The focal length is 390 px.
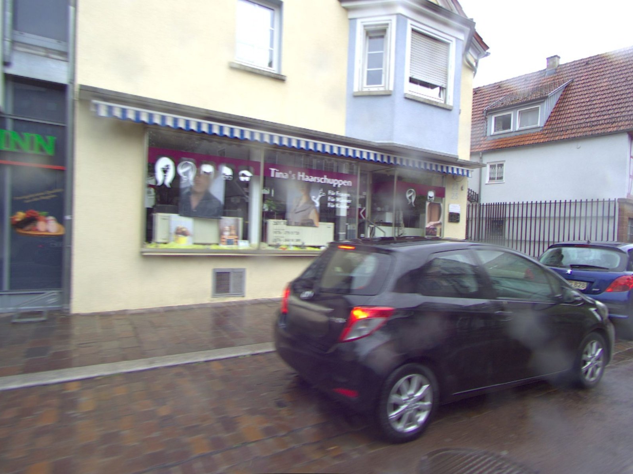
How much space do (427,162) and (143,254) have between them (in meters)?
6.78

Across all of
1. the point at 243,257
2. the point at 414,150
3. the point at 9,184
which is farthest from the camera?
the point at 414,150

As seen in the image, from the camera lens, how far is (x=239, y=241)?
755 cm

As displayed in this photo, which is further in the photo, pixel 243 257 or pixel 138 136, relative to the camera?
pixel 243 257

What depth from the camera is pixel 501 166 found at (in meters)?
20.5

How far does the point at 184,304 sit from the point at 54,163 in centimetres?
307

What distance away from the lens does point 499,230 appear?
2030 cm

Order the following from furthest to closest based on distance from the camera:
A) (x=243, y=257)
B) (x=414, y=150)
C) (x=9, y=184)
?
(x=414, y=150) > (x=243, y=257) > (x=9, y=184)

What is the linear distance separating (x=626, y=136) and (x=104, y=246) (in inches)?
803

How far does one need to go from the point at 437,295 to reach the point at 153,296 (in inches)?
207

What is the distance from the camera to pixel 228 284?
750 centimetres

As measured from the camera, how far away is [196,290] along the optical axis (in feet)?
23.5

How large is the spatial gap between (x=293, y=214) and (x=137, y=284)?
11.0 ft

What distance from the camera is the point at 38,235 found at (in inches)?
243

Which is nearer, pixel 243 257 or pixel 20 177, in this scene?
pixel 20 177

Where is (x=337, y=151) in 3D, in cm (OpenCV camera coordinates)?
(44, -174, 825)

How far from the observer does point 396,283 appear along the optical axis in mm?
2924

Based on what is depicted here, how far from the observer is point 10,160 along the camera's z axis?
231 inches

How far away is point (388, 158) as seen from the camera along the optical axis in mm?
8980

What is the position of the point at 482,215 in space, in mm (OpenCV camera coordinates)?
(8815, -1073, 21078)

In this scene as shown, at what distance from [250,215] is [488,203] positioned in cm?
1667

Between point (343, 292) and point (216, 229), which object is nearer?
point (343, 292)

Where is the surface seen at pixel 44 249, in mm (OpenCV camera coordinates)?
(-4392, 194, 6152)
